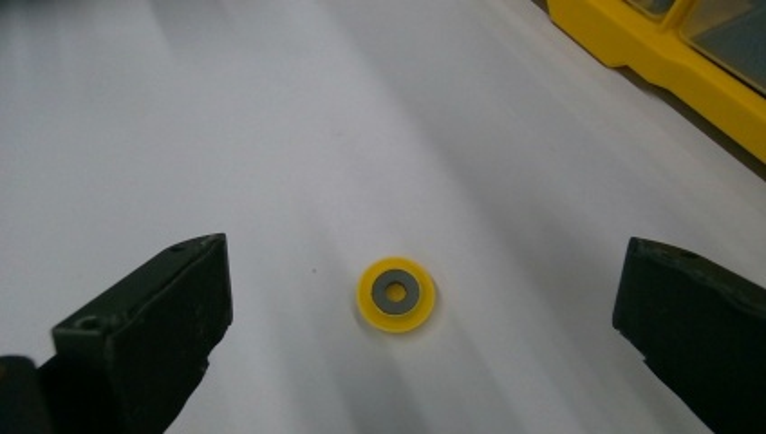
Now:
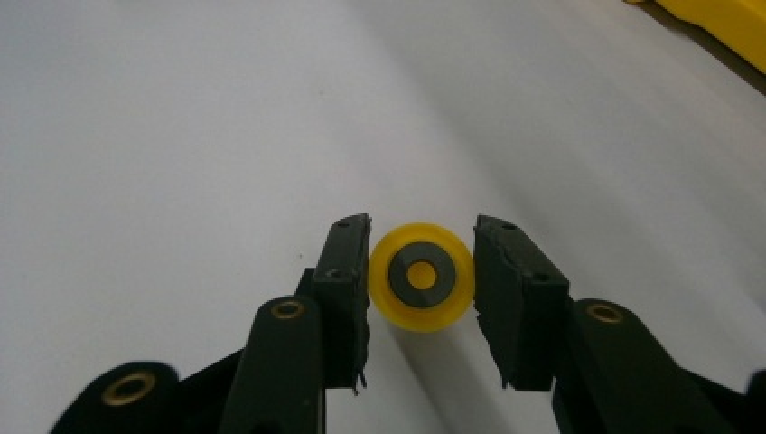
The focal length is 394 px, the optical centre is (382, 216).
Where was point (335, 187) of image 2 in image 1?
[345, 215]
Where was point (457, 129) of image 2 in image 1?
[454, 169]
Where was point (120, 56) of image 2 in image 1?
[169, 99]
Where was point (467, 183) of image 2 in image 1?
[460, 216]
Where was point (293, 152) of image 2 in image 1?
[311, 184]
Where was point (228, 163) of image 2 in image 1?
[255, 191]
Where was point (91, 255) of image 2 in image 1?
[133, 265]
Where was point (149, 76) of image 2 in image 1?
[192, 116]
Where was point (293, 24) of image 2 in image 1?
[317, 77]
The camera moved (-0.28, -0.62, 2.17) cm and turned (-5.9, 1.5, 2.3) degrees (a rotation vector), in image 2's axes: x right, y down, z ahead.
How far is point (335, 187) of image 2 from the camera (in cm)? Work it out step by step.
Same point in image 1: (345, 215)
Lens distortion: small
With the camera's turn undone = (345, 215) rotated by (5.9, -1.5, -2.3) degrees = (334, 176)
Shift in y = 176 - 187 = -11 px
Pixels from centre = 176 - 216 = -40 px
Depth = (focal length · move down - pixels from centre · move ahead) / shift = (394 · (-0.62) - (-40) · 2.17) / (-11) = (-244.28 - (-86.8)) / (-11) = -157.48 / (-11) = 14.3 cm
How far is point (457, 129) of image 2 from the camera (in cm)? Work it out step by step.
Same point in image 1: (454, 169)
Lens distortion: small
With the camera's turn undone = (454, 169) rotated by (5.9, -1.5, -2.3) degrees = (442, 125)
Shift in x = 442 - 457 = -15 px
Pixels from centre = 442 - 382 = 60 px
Depth = (focal length · move right - pixels from centre · move ahead) / shift = (394 · (-0.28) - 60 · 2.17) / (-15) = (-110.32 - 130.2) / (-15) = -240.52 / (-15) = 16.0 cm
